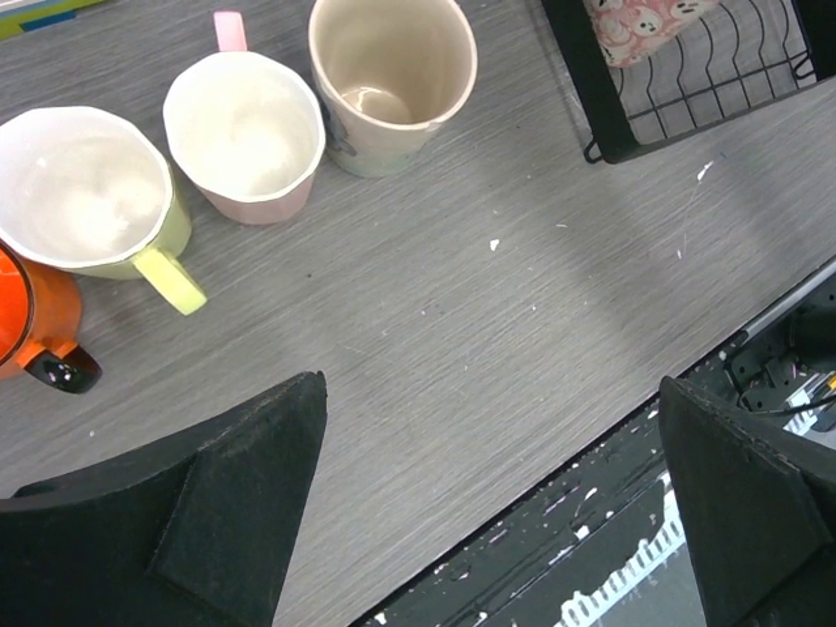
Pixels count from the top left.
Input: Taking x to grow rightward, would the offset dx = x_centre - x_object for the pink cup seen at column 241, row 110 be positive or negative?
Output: Positive
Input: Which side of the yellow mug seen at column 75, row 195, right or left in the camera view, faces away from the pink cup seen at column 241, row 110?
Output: Left
